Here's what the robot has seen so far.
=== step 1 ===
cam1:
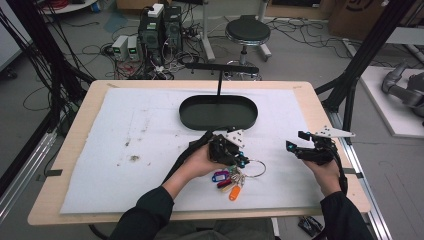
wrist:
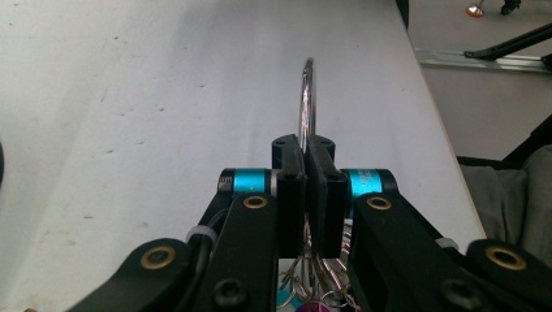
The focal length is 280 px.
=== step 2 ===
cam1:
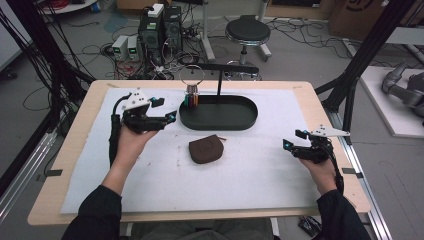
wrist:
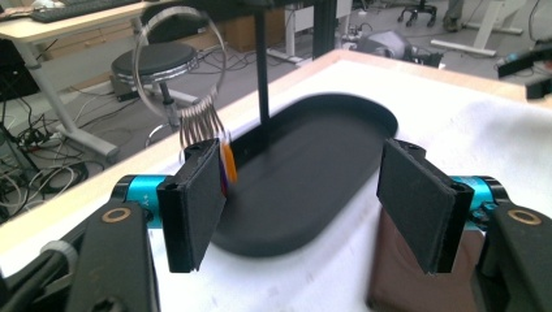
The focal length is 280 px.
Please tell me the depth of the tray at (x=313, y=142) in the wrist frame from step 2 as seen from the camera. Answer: 391 mm
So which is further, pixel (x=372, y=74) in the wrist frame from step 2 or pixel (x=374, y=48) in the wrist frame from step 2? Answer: pixel (x=374, y=48) in the wrist frame from step 2
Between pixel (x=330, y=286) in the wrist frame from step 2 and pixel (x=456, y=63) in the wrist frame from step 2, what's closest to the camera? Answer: pixel (x=330, y=286) in the wrist frame from step 2
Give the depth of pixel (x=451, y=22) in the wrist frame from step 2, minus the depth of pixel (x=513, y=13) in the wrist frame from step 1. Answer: 1458 mm
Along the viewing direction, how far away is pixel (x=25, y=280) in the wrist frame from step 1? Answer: 142 mm
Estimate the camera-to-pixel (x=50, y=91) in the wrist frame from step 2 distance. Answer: 1369 mm
